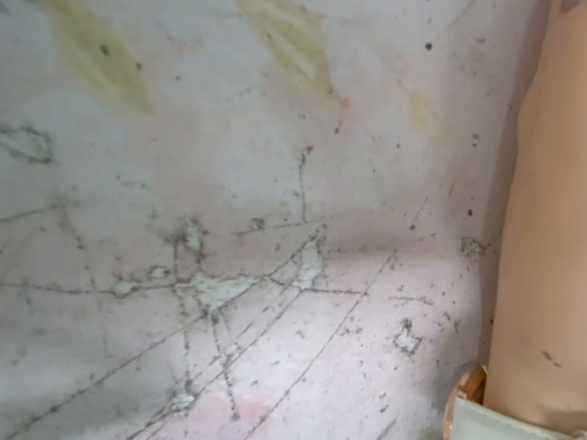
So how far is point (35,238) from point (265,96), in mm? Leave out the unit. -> 57
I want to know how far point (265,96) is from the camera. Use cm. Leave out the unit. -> 10.9
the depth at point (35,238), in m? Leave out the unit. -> 0.103
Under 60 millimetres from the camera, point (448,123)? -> no
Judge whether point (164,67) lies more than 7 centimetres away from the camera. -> yes
